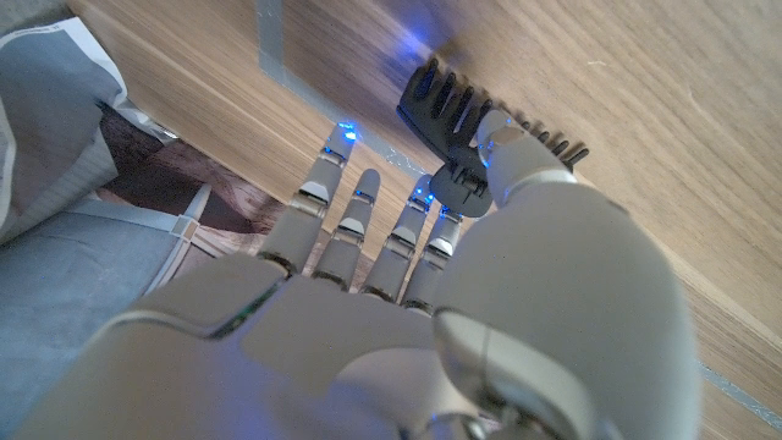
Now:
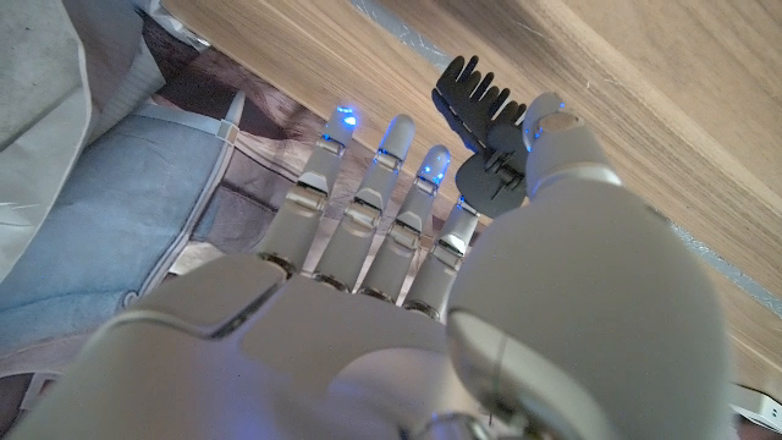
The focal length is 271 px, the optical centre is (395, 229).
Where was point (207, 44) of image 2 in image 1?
[174, 137]
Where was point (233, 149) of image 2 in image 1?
[190, 246]
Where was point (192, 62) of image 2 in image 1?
[153, 155]
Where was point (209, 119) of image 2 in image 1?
[164, 214]
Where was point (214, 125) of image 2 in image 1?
[169, 221]
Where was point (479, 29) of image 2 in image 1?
hidden
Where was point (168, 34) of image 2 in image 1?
[130, 126]
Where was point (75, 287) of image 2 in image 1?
out of view
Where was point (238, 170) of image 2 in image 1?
[192, 268]
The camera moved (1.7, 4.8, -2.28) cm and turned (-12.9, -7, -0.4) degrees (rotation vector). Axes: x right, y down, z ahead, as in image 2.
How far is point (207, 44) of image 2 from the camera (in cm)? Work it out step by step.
In image 1: (174, 137)
Lens distortion: small, but non-square pixels can throw off triangulation
Estimated depth ≈ 43.5 cm
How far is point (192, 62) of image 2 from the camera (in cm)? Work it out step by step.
In image 1: (153, 155)
Lens distortion: small, but non-square pixels can throw off triangulation
Estimated depth ≈ 42.4 cm
